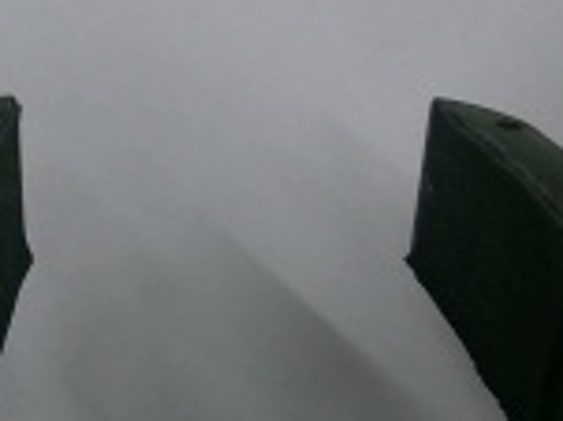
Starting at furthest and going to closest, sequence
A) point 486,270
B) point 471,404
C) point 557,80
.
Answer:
1. point 557,80
2. point 471,404
3. point 486,270

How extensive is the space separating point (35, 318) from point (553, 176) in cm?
7.6

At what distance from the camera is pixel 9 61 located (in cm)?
14.1

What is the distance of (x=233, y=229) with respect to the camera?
0.441ft

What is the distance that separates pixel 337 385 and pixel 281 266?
2.0 cm

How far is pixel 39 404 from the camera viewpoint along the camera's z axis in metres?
0.116

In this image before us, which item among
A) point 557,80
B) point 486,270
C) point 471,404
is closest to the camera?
point 486,270

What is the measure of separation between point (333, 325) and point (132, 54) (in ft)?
0.199

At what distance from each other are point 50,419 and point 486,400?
0.211ft

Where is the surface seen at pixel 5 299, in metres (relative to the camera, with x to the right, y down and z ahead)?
(-0.030, 0.010, 0.086)

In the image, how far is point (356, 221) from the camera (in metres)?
0.140

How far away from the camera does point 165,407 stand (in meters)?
0.119

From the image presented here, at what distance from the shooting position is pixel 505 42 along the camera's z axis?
16.4cm

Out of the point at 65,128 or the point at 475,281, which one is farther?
the point at 65,128

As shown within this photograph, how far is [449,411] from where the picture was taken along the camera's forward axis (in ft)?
0.420

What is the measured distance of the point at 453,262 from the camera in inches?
3.83

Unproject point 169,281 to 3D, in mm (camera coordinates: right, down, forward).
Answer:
(-18, 11, 128)

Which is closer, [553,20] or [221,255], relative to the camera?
[221,255]

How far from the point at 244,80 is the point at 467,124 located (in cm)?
6.3

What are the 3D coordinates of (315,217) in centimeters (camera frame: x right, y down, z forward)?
(0.5, 0.1, 13.8)

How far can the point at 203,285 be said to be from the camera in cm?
12.9

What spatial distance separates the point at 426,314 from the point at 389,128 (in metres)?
0.035
